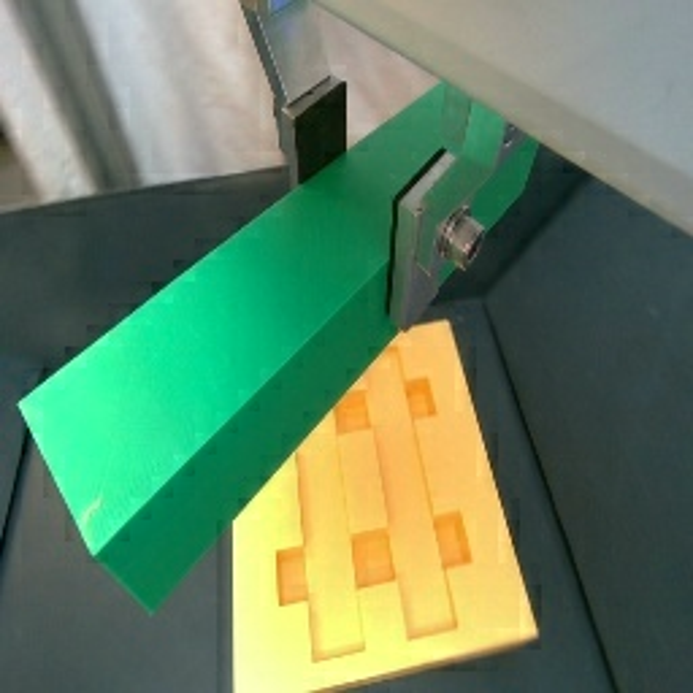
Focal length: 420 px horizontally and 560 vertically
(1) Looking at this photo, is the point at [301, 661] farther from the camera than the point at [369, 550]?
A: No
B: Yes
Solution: A
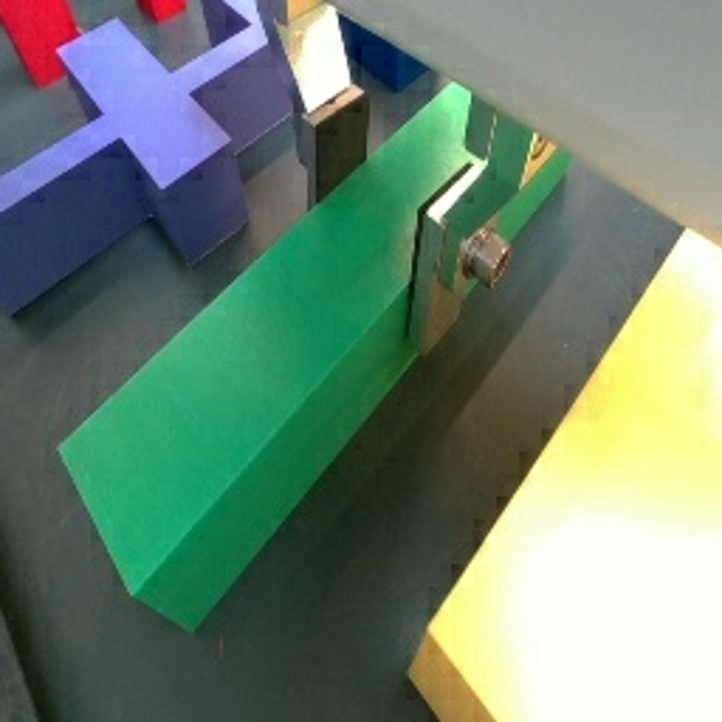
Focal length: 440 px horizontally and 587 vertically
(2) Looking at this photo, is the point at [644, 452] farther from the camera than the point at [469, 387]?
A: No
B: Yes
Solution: A
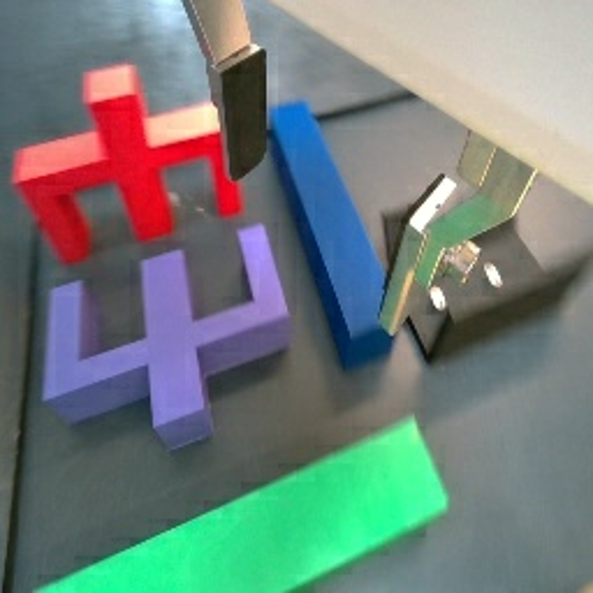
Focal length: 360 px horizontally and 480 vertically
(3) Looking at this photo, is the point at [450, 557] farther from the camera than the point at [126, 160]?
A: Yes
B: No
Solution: B
